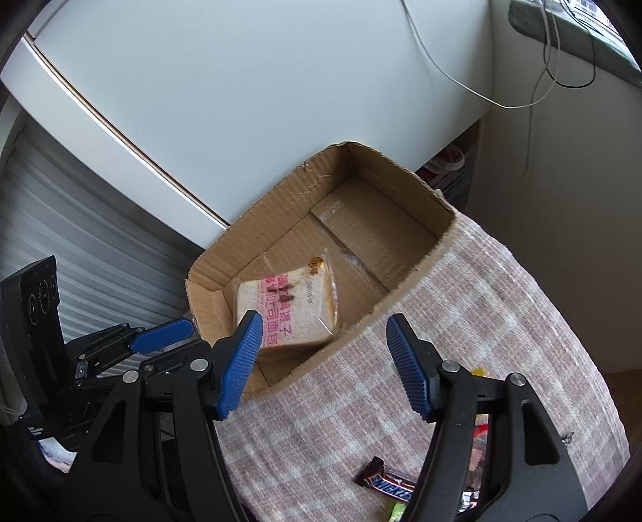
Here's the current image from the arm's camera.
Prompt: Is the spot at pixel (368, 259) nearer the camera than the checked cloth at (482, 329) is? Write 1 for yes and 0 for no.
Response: 0

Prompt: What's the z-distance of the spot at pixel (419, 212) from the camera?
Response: 24.3 cm.

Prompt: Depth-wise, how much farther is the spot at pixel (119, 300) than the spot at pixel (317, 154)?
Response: 11.8 cm.

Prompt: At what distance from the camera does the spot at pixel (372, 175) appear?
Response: 28.4 cm.

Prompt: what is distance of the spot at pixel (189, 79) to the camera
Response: 15.3 cm.

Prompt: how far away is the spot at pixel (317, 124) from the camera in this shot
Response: 26.5 cm.

